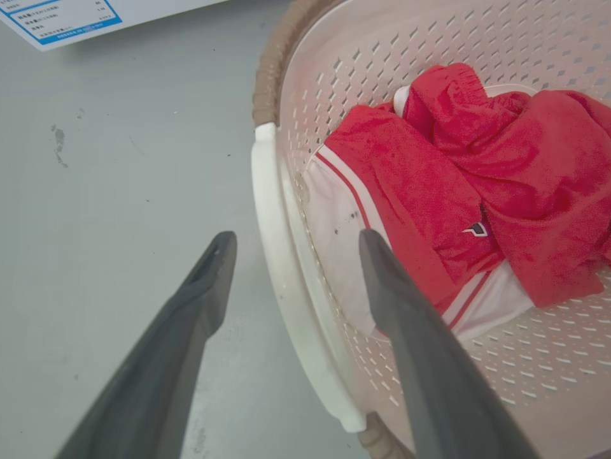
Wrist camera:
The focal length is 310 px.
true distance the basket @ column 473, row 44 to the spot at column 385, row 132 (cm) = 8.8
depth reading for the spot at column 575, row 393 (cm) = 15.9
nearest pick (the spot at column 68, row 277, the basket @ column 473, row 44) = basket @ column 473, row 44
depth of the spot at column 58, row 165 (cm) = 28.9
the spot at column 63, row 229-the spot at column 519, row 107 closer to camera = spot at column 519, row 107
range the spot at column 385, row 223 to the spot at column 63, row 229 (cm) = 29.0
sensor-to-spot at column 385, row 223 distance (cm) = 23.9
the spot at column 385, row 132 distance from lens (cm) = 23.7
